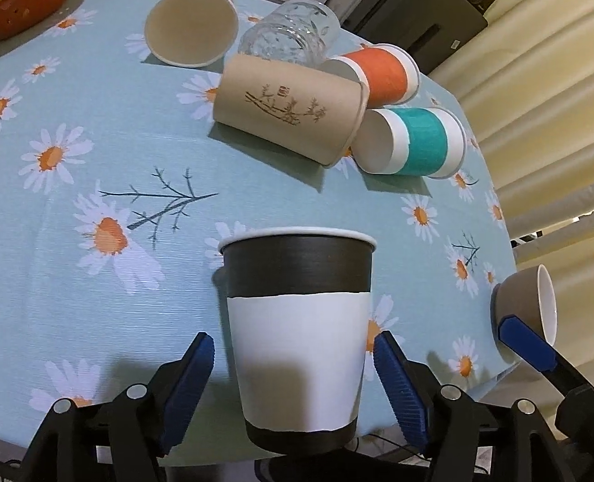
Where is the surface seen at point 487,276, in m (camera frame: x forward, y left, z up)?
(0.287, -0.235, -0.038)

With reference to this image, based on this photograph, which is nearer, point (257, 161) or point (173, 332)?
point (173, 332)

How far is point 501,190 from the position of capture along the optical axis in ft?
2.464

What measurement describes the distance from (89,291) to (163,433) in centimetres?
9.7

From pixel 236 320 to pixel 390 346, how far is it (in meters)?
0.063

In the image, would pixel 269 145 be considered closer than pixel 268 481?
Yes

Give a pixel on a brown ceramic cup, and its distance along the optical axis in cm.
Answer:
(526,302), 22.2 cm

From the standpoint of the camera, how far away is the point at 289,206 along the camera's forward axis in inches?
7.44

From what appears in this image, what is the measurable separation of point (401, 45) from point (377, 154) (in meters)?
1.057

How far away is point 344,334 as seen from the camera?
103mm

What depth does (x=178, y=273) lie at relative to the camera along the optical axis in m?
0.142

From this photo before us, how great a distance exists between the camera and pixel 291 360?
97 mm

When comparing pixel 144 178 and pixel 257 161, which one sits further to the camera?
pixel 257 161

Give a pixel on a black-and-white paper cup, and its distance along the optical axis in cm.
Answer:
(299,348), 9.7 cm

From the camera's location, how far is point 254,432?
10.1cm

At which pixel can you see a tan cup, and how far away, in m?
(289, 106), 0.155 m

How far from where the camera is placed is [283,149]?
0.203m

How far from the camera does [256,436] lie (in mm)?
100

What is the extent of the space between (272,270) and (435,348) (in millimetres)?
187

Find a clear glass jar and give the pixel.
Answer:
(289, 37)

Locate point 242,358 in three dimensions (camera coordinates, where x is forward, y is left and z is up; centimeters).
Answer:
(10.7, 2.3, -4.8)

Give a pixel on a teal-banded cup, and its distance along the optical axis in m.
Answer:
(412, 142), 0.197 m

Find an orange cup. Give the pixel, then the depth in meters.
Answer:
(380, 72), 0.212 meters
